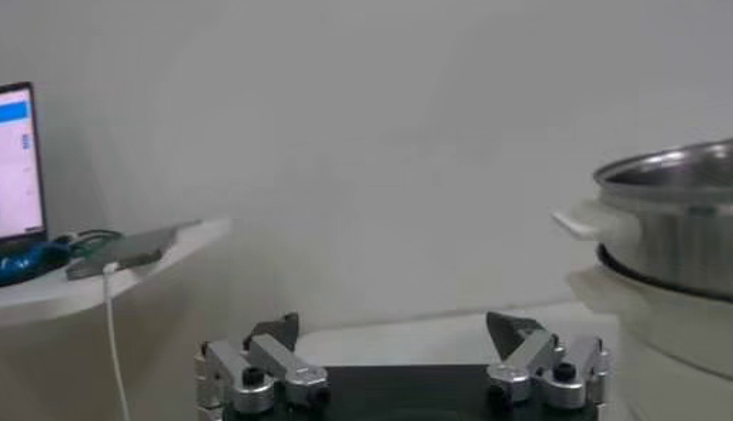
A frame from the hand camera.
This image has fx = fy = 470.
The distance of the point at column 267, row 70 from the steamer at column 722, row 230 is about 0.612 metres.
The z-distance from the camera to the steamer at column 722, row 230 is 0.290 metres.
The distance between the lens and the point at column 80, row 364 is 0.859 metres.
Relative to the camera, the point at column 499, row 280 sits at a depth of 0.711 metres.
The point at column 388, row 80 and the point at column 596, row 294 sit about 0.431 metres from each other.
From the viewpoint of this photo, the point at column 378, row 336 is 0.695 metres away.
The segment joining the point at column 80, row 364 and the point at column 499, row 280 has a length of 0.766 metres.
Of the point at column 388, row 80 and the point at column 171, row 413, the more remote from the camera is the point at column 171, row 413.
